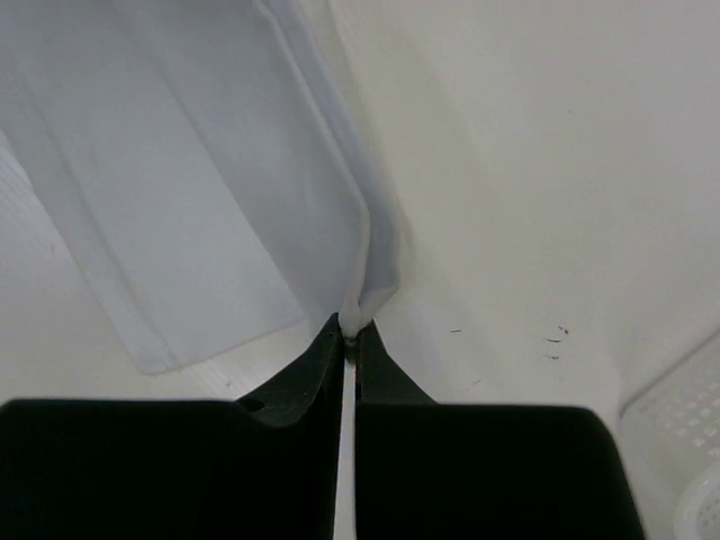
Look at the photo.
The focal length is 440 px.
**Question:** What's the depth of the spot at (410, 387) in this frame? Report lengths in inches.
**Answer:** It's 3.4in away.

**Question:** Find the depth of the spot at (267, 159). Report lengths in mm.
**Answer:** Depth: 258mm.

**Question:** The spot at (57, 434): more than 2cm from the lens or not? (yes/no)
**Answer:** yes

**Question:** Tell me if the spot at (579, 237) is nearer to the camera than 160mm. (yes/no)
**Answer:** no

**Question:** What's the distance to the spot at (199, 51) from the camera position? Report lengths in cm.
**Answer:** Depth: 24.0cm.

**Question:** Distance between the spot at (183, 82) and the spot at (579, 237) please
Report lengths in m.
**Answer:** Best guess: 0.276m.

